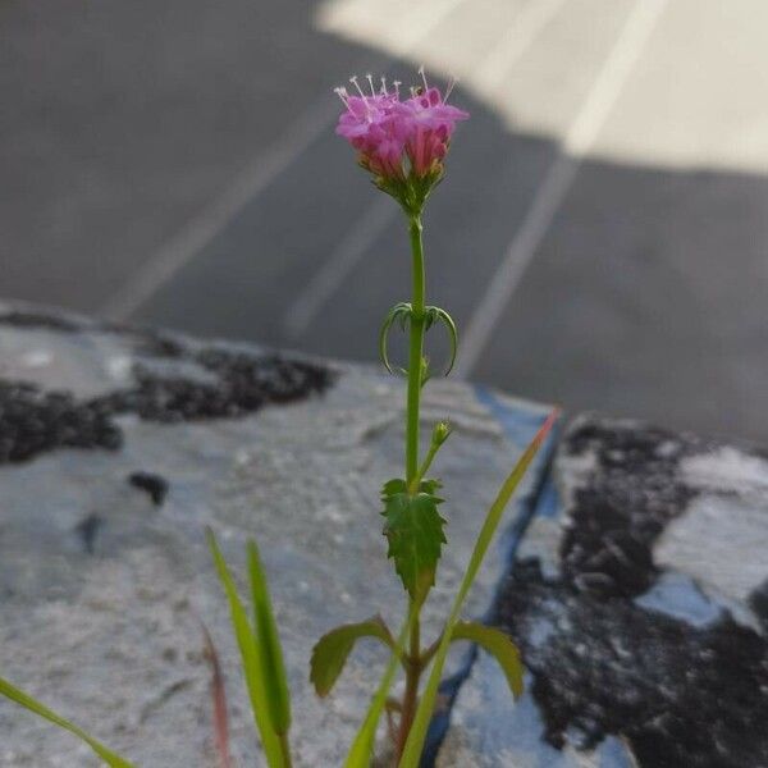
[INFO] length of the plant stem seen at <415, 460>: 10 cm
[INFO] length of the green leaf seen at <462, 594>: 7 cm
[INFO] the flower head seen at <400, 135> physical width: 2 cm
[INFO] the flower head seen at <400, 135> distance from lens: 33 cm
